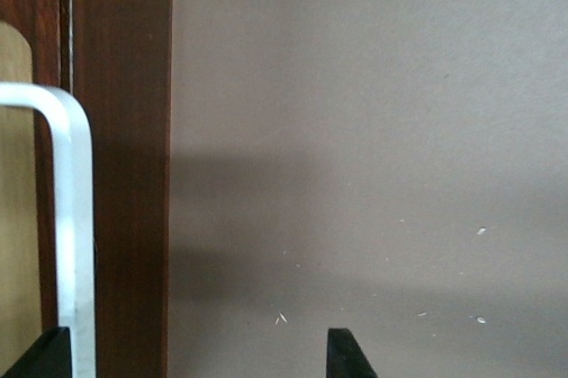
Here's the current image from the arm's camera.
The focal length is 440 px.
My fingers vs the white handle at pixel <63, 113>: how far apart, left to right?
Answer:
Left 41 mm.
